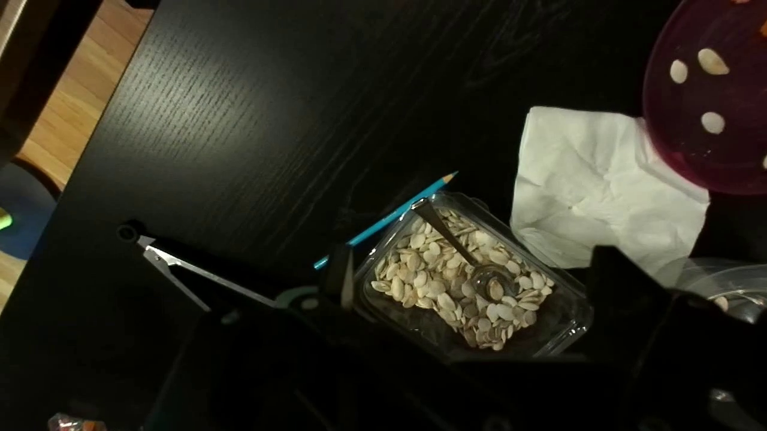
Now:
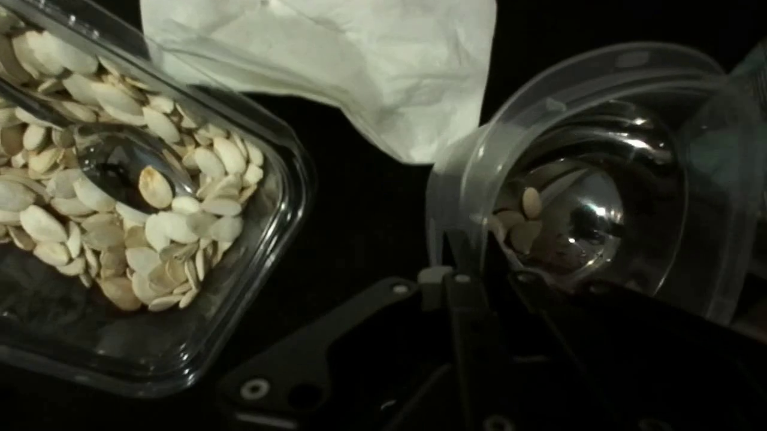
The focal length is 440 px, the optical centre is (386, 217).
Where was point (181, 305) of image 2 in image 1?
[494, 348]
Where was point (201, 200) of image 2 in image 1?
[518, 300]
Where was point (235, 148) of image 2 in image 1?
[541, 277]
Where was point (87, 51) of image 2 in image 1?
[500, 243]
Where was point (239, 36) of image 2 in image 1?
[554, 225]
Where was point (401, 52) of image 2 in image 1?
[641, 238]
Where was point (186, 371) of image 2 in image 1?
hidden
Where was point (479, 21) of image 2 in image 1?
[693, 225]
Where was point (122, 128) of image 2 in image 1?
[495, 267]
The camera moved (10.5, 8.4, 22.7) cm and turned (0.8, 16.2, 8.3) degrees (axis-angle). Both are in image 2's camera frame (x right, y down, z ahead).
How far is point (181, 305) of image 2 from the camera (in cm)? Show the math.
Same point in image 1: (494, 348)
Lens distortion: small
Corrected for the turn = (494, 348) rotated by (-0.8, -16.2, -8.3) degrees = (386, 343)
Shift in x = 386 - 181 = 205 px
Pixels from centre = 386 - 386 = 0 px
Depth = (focal length * move right - pixels from centre * move ahead) / shift = (440 * 10.5 - 0 * 22.7) / 205 = (4620 - 0) / 205 = 4620 / 205 = 22.5 cm
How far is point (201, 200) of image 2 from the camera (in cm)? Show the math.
Same point in image 1: (518, 300)
Lens distortion: small
Corrected for the turn = (518, 300) rotated by (-0.8, -16.2, -8.3) degrees = (401, 292)
Shift in x = 401 - 201 = 200 px
Pixels from centre = 401 - 386 = 15 px
Depth = (focal length * move right - pixels from centre * move ahead) / shift = (440 * 10.5 - 15 * 22.7) / 200 = (4620 - 340.5) / 200 = 4279.5 / 200 = 21.4 cm
